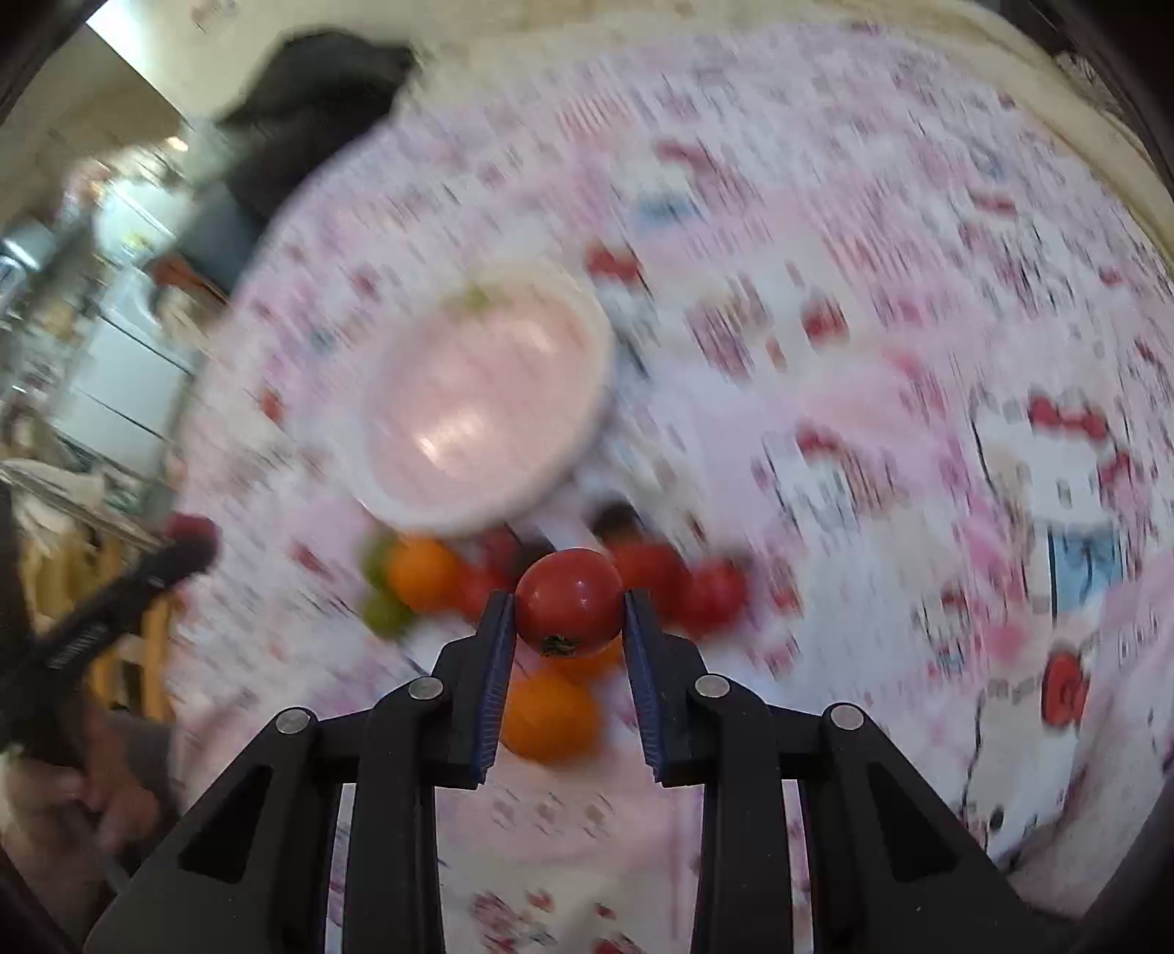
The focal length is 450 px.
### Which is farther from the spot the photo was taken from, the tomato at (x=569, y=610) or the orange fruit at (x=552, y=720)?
The orange fruit.

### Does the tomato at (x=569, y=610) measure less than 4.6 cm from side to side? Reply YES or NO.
YES.

